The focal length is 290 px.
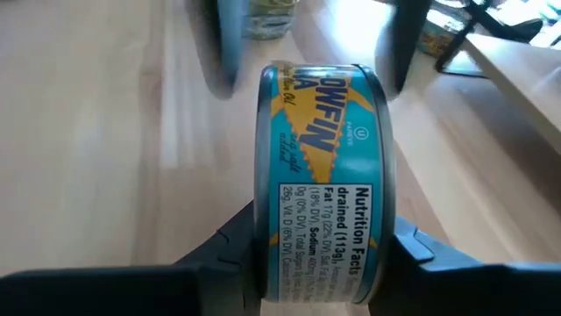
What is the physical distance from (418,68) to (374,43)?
0.06m

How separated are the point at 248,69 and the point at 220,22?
0.16m

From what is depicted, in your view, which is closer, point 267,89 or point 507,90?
point 267,89

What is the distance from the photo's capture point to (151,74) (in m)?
0.20

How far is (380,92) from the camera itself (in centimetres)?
7.5

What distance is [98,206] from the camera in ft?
0.45

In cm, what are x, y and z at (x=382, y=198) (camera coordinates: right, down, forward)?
(2.3, 1.0, 6.7)

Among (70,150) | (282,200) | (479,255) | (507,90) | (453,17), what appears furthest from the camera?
(453,17)

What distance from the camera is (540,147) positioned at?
0.29m

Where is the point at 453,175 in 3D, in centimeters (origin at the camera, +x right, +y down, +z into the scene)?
(13.3, 1.4, 22.4)

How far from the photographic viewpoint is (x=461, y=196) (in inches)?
8.35

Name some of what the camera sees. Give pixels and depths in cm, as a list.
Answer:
- blue yellowfin tuna tin (320,175): 6.7 cm

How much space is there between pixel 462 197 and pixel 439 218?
0.04 meters

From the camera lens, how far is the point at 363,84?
0.248ft

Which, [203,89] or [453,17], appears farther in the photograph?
[453,17]

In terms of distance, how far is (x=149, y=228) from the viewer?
137 millimetres

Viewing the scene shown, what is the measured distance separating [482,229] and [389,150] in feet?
0.59

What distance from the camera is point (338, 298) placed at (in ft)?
0.25
